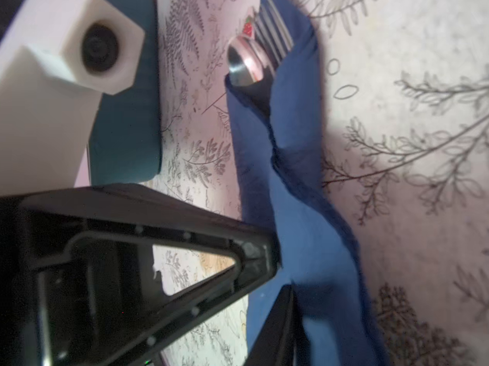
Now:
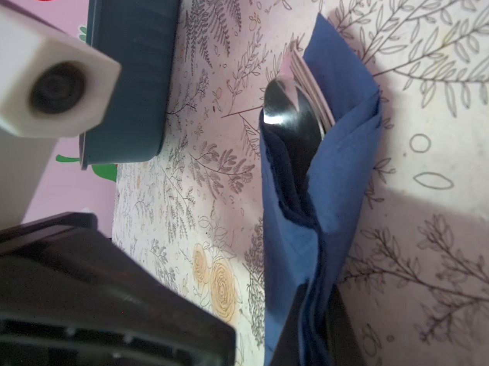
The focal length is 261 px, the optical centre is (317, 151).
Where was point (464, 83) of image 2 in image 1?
[351, 6]
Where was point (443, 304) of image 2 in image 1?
[367, 187]
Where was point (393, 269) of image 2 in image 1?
[333, 177]
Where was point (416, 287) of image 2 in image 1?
[350, 183]
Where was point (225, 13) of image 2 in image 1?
[191, 24]
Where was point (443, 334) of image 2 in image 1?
[372, 211]
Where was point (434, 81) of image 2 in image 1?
[333, 13]
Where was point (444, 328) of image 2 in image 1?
[371, 206]
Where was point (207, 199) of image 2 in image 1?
[201, 192]
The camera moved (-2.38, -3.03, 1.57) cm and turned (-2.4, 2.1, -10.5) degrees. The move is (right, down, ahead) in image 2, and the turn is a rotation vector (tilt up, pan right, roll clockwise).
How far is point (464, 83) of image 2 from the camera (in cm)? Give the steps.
Same point in image 1: (351, 6)
Lens distortion: small, but non-square pixels can throw off triangulation
Depth ~ 7.3 cm
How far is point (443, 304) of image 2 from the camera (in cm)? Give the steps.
Same point in image 1: (367, 187)
Lens distortion: small, but non-square pixels can throw off triangulation
Depth ~ 7.4 cm
